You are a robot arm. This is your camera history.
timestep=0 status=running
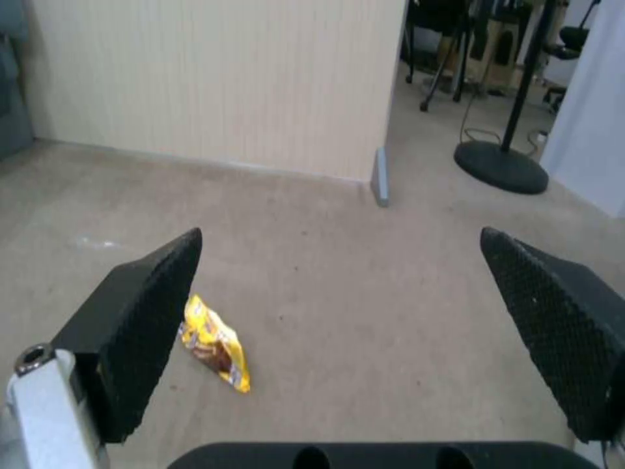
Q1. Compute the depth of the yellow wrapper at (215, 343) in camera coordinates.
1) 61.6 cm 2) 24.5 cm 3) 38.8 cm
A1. 1)

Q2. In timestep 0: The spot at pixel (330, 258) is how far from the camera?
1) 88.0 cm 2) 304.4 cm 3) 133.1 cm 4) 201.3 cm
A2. 1)

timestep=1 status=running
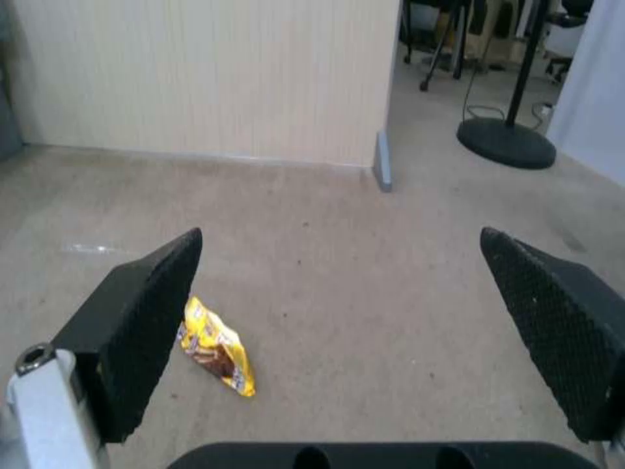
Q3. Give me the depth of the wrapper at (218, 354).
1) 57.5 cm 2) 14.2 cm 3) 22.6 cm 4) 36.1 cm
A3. 1)

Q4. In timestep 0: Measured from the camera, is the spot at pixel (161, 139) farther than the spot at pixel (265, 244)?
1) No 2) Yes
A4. 2)

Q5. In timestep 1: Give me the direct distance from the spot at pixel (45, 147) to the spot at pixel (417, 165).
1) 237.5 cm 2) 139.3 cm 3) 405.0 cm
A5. 2)

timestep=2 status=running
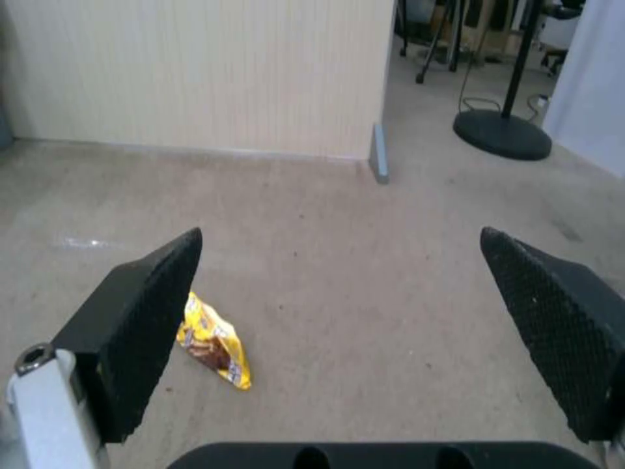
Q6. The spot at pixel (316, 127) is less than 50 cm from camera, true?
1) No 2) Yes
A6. 1)

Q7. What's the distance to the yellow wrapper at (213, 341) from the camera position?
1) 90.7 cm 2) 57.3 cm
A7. 2)

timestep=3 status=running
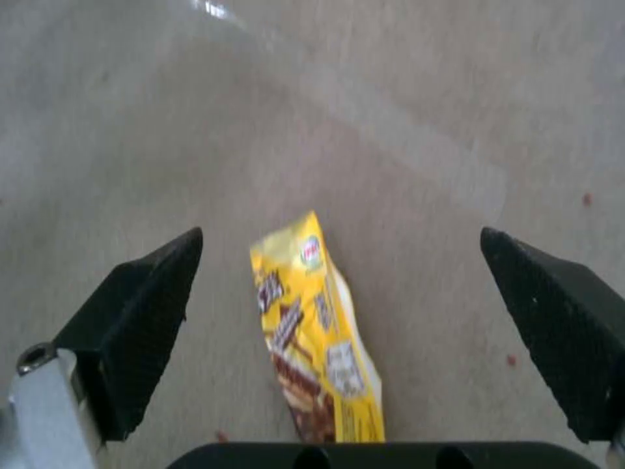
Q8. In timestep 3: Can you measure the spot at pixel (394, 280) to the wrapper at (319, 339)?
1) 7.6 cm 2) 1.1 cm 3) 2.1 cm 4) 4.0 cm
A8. 1)

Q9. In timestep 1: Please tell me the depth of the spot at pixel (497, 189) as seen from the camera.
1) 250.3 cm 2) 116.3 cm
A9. 2)

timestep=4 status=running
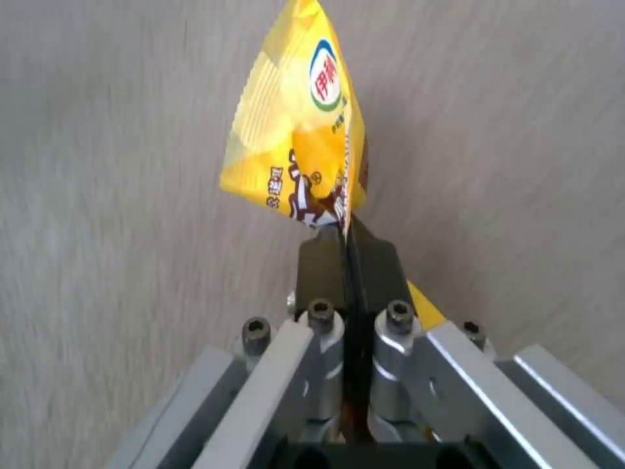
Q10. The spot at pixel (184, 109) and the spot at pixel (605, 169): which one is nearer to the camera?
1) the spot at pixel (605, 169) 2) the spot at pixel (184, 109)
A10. 1)

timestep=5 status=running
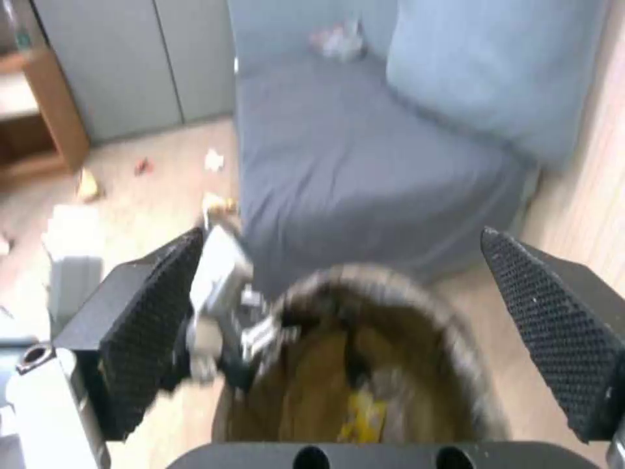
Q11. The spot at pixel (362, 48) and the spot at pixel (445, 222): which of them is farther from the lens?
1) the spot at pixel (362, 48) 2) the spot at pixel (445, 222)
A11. 1)

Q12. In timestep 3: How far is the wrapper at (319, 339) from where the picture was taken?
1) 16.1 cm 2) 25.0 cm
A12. 2)

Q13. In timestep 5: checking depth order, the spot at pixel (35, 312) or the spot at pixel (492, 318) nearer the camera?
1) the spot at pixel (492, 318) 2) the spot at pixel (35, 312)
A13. 1)

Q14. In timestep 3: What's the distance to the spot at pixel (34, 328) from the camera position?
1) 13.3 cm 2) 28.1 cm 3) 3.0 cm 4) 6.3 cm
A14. 2)

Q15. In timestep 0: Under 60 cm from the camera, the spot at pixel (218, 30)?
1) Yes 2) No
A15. 2)

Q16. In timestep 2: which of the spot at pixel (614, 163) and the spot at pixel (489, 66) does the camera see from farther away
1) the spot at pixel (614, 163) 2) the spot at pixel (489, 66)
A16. 2)

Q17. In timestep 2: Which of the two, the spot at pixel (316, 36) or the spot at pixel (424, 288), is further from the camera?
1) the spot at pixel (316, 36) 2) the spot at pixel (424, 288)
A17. 1)

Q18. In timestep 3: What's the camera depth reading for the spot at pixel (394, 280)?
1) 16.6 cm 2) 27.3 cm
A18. 2)

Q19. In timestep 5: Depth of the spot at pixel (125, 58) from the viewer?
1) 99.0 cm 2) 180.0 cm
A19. 2)

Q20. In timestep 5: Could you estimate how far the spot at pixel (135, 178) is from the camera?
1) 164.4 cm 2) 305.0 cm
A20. 1)

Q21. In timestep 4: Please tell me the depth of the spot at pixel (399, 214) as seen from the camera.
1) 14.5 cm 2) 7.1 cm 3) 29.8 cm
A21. 1)

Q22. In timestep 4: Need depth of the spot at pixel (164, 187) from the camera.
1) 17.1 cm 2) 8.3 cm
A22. 1)

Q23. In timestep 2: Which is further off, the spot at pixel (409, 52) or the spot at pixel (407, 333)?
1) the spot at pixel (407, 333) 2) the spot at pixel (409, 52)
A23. 2)

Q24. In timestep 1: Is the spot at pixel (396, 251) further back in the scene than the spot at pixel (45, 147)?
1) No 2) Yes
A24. 1)

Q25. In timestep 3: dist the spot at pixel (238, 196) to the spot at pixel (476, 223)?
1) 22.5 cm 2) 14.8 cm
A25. 1)

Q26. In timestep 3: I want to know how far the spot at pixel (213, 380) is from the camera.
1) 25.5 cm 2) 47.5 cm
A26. 1)

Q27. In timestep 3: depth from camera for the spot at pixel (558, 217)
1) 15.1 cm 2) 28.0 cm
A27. 2)

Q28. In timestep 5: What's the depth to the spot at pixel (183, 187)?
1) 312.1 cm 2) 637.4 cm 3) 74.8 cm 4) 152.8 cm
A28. 4)

